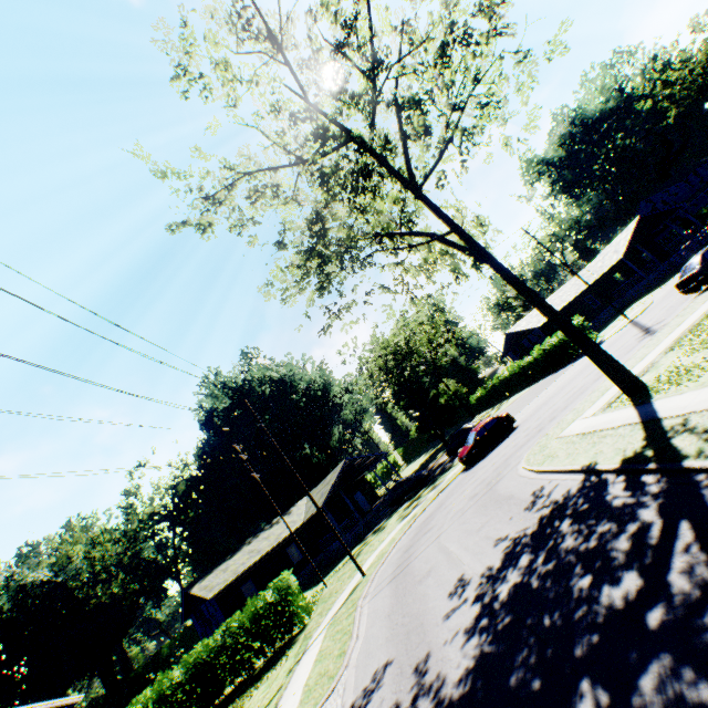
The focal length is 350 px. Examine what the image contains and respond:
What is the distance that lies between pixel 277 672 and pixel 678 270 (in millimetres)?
45641

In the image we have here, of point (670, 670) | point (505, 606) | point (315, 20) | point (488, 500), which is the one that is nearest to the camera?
point (670, 670)

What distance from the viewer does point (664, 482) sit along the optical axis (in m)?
7.32

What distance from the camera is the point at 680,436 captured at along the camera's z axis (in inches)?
320

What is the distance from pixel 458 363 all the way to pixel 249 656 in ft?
220

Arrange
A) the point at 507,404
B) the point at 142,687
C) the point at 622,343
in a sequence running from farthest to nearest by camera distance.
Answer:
the point at 142,687, the point at 507,404, the point at 622,343

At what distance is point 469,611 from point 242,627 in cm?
1563

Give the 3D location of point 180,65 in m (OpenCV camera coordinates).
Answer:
(-4.75, -7.90, 9.70)

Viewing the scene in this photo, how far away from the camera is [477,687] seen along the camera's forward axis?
20.0 feet

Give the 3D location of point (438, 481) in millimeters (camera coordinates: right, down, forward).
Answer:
(6679, 10084, 27938)

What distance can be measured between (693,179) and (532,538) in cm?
8133

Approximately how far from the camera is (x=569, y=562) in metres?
7.27

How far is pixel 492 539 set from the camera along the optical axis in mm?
11055

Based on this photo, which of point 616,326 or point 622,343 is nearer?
point 622,343

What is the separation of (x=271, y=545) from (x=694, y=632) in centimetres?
3393

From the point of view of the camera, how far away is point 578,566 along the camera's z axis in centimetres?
695

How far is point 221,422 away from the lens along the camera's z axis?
177ft

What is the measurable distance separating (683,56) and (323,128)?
2342 inches

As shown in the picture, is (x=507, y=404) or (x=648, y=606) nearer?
(x=648, y=606)

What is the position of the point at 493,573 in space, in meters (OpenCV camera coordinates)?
(3.60, 5.66, 9.12)

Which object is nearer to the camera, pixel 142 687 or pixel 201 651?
pixel 201 651

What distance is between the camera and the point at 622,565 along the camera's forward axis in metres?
6.13

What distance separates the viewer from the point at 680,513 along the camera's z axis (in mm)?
6211
